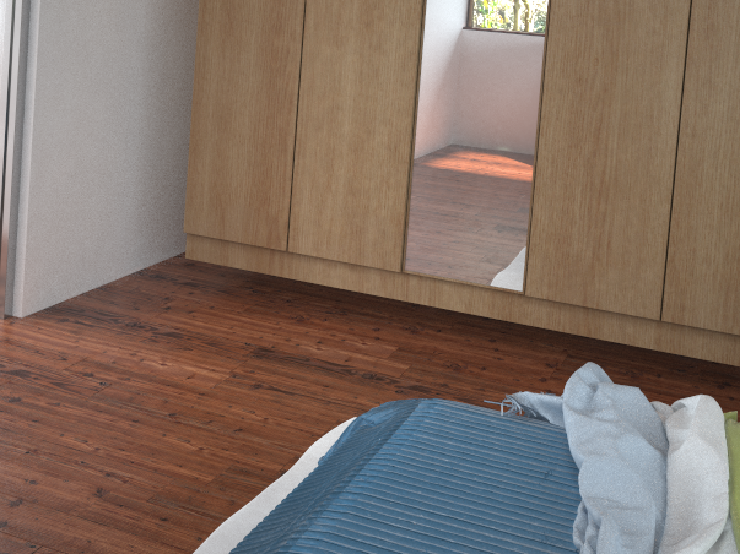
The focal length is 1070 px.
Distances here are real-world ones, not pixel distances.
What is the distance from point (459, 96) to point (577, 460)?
1724 mm

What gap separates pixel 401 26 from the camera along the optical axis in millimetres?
3620

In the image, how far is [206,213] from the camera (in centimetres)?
406

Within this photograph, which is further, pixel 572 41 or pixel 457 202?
pixel 457 202

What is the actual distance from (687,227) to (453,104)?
2.79 feet

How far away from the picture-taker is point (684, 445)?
220cm

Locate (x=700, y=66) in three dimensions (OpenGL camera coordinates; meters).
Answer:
(1.03, 0.65, -3.31)

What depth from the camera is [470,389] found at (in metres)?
3.48

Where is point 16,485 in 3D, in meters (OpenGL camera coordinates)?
(-0.83, -0.48, -2.64)

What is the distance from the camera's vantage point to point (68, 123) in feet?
12.3

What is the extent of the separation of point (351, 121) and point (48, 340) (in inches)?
48.9

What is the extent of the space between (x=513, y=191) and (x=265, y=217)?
934mm

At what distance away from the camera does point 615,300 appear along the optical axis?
3583 mm

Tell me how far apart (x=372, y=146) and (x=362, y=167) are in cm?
8

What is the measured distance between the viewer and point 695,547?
1.81m

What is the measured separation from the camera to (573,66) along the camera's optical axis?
3446mm

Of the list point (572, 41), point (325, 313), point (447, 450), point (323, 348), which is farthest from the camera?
point (325, 313)

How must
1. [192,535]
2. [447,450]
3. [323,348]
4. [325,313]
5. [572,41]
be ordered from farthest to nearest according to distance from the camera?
[325,313] → [323,348] → [572,41] → [192,535] → [447,450]

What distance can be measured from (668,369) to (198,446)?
1706 millimetres

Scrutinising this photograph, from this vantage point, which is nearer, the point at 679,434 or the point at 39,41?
the point at 679,434

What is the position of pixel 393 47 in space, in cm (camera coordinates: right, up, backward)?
(8, 79, -365)

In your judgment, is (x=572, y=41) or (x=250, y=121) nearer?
(x=572, y=41)

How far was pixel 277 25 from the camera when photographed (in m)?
3.78
